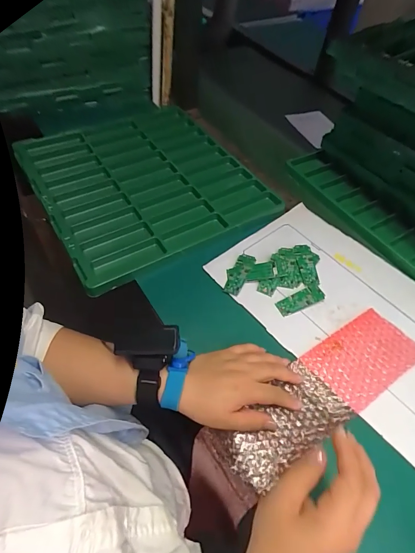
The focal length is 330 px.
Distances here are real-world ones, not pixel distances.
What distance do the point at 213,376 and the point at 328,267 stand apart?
0.271 meters

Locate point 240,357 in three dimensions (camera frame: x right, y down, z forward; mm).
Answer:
(40, 99, 402)

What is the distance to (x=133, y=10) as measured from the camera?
67.9cm

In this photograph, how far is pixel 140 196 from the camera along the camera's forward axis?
1.946 ft

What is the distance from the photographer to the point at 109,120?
2.491 ft

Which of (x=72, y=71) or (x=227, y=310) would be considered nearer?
(x=227, y=310)

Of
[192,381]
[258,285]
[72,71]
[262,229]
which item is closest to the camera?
[192,381]

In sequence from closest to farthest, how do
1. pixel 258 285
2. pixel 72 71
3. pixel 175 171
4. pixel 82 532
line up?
pixel 82 532 → pixel 258 285 → pixel 175 171 → pixel 72 71

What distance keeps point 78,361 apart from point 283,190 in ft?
1.527

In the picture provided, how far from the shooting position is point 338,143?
64.5cm

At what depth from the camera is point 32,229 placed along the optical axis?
122.0 cm

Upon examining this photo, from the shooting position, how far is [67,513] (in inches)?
8.86

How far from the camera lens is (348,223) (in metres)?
0.577

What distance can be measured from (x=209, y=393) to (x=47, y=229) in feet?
3.480

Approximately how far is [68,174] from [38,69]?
26.8 cm

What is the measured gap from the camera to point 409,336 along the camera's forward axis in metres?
0.458

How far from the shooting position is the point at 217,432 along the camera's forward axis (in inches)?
15.02

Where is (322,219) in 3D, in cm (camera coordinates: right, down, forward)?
(20.4, -10.2, 59.0)

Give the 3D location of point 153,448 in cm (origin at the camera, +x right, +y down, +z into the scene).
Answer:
(-8.0, 25.5, 49.2)

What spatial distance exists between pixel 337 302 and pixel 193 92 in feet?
2.692

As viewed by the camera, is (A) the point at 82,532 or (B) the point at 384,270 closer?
(A) the point at 82,532

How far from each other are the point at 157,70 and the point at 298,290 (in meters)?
0.632
